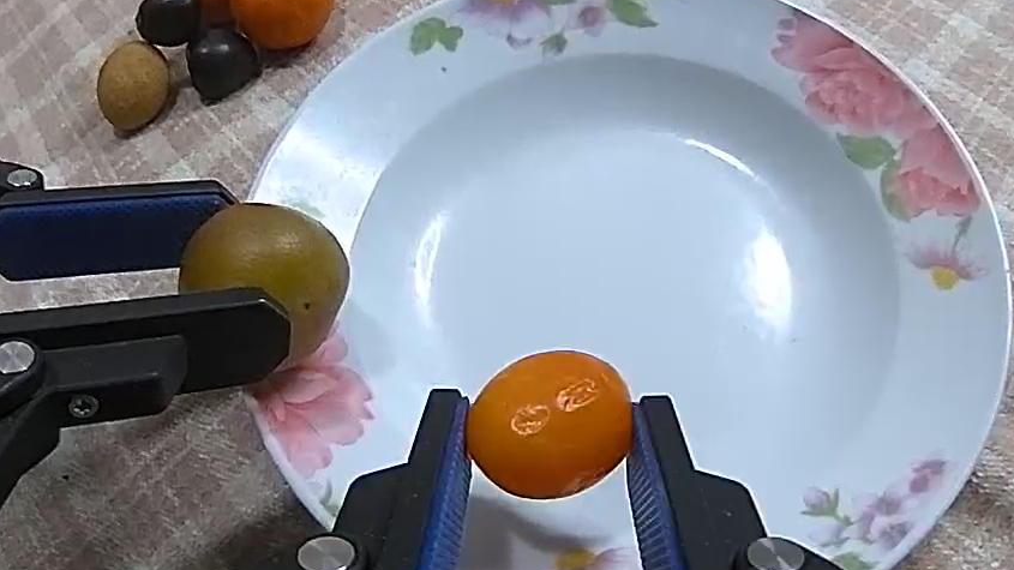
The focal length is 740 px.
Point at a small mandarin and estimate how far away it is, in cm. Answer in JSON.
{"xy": [546, 432], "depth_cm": 11.2}
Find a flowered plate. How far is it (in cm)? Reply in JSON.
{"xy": [666, 172], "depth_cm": 20.0}
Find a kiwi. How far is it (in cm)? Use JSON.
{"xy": [267, 247], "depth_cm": 12.9}
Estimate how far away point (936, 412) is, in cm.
13.7
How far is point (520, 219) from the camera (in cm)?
19.6
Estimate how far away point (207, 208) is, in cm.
14.4
